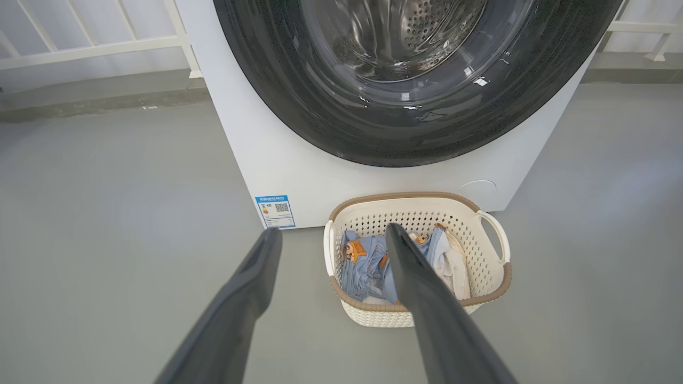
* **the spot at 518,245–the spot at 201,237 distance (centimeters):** 70.3
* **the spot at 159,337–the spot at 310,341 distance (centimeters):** 27.0
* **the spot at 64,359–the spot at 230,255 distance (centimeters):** 32.3
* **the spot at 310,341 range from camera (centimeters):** 44.5
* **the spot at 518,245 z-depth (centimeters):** 55.6
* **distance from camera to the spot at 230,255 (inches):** 22.3
